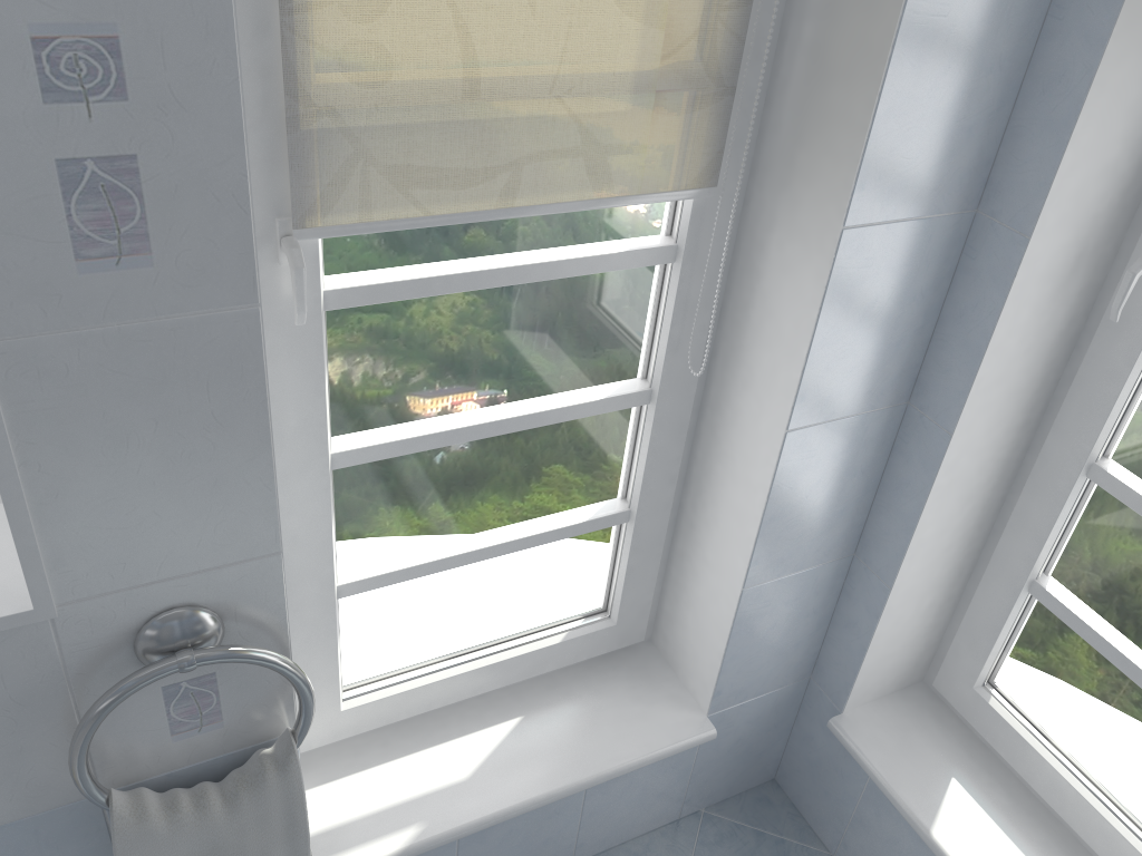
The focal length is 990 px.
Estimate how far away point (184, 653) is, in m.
1.202
